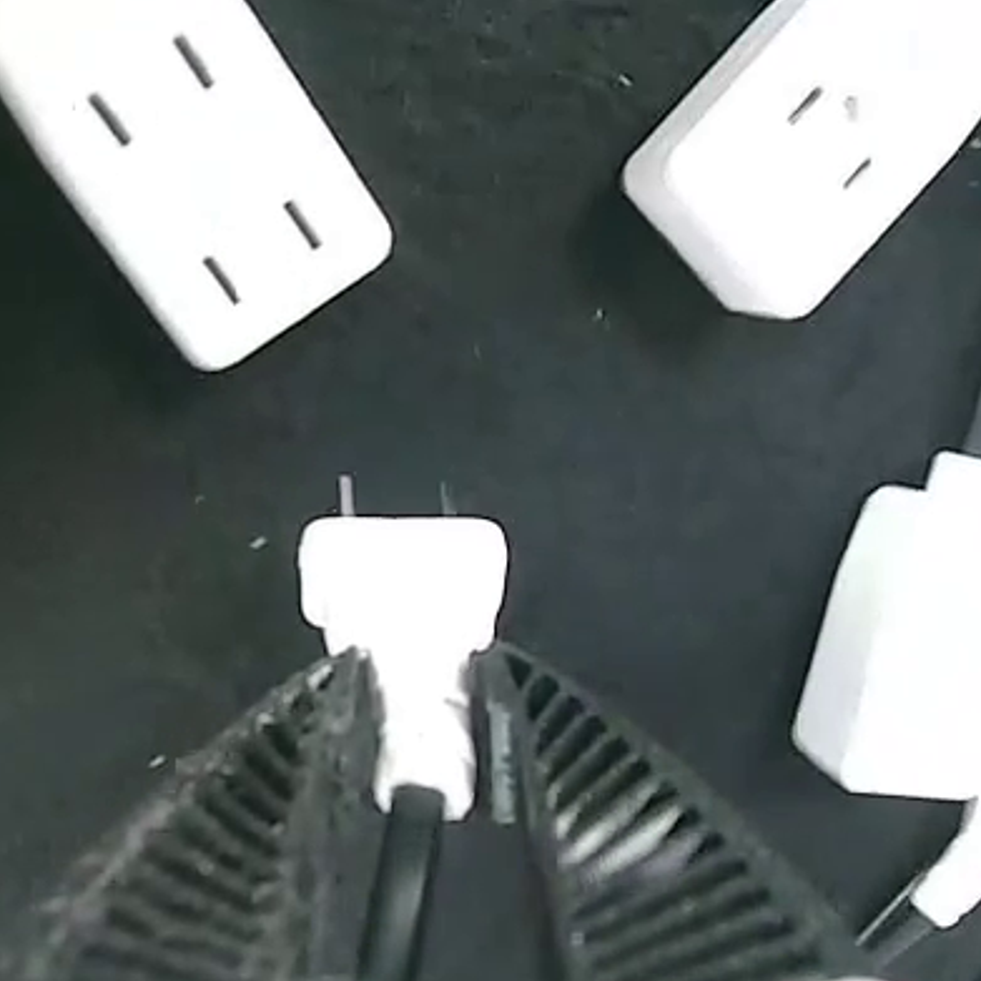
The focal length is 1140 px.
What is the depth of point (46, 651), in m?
0.17
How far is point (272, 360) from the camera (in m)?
0.16
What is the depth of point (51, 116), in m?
0.13
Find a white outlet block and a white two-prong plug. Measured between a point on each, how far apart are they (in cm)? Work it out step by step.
White outlet block: pixel (179, 151), depth ≈ 13.6 cm
White two-prong plug: pixel (402, 583), depth ≈ 13.3 cm
Difference across the image ≈ 5.8 cm
Depth difference = 13.6 − 13.3 = 0.3 cm
Distance = √(difference across the image² + depth difference²) = √(5.8² + 0.3²) = 5.8 cm
